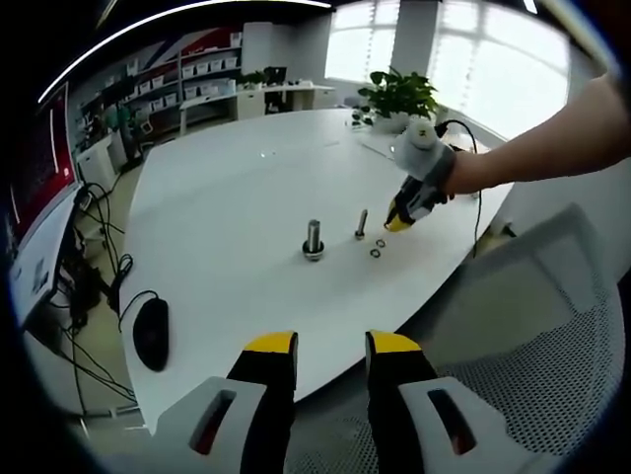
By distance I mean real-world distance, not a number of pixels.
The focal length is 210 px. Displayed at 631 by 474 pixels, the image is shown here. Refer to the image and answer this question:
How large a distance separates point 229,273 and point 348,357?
0.218 meters

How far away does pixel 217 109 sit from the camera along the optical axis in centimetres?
367.9

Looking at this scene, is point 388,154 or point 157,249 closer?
point 157,249

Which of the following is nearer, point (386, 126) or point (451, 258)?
point (451, 258)

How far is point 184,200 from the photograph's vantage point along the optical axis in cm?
41.8

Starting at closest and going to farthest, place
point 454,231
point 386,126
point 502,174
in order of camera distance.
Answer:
point 502,174, point 454,231, point 386,126

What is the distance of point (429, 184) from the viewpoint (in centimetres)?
25.8

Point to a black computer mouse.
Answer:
(150,332)

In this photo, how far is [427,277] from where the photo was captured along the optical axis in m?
0.330

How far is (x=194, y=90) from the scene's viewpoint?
316.7cm

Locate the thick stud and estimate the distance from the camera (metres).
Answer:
[315,241], 0.313 metres

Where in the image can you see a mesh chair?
(513,335)

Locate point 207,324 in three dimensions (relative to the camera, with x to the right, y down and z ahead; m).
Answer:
(-0.170, 0.117, 0.239)

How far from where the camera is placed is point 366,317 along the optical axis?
0.904ft

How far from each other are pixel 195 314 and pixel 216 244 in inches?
5.40

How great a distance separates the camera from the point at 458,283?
0.328 meters

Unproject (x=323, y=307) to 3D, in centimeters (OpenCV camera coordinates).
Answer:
(-0.7, 9.4, 28.1)

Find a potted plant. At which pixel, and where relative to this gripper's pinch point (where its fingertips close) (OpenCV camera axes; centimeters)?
[396,97], offset (32.7, -73.4, 66.8)

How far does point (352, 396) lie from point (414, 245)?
289mm

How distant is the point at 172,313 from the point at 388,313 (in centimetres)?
32.8

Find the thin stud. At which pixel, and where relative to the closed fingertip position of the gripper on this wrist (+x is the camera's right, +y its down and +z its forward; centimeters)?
[361,223], offset (5.9, -7.9, 23.5)

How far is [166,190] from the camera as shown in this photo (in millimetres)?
447
